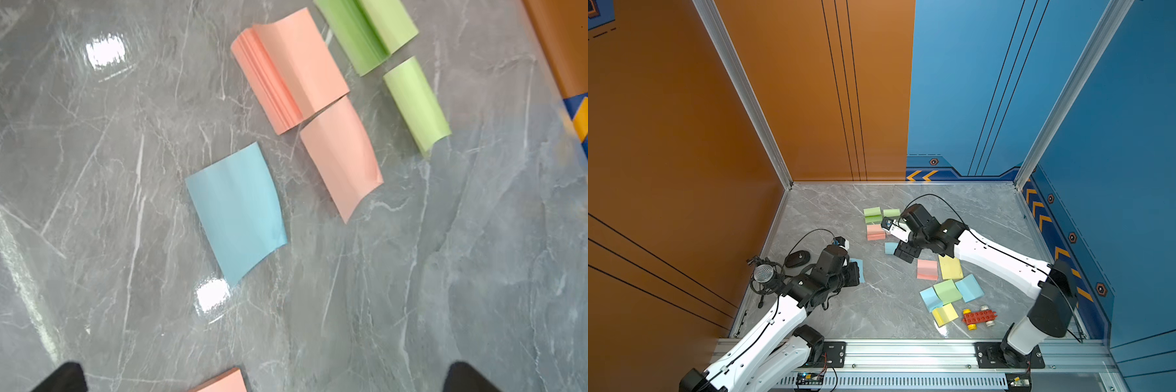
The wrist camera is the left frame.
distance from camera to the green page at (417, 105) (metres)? Close to 0.336 m.
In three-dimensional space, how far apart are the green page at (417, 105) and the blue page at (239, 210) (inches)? About 7.5 in.
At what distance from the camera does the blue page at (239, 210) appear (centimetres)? It's 27.0 cm away.
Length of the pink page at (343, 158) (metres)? Maybe 0.077 m.
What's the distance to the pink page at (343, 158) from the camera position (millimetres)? 314 mm, roughly.
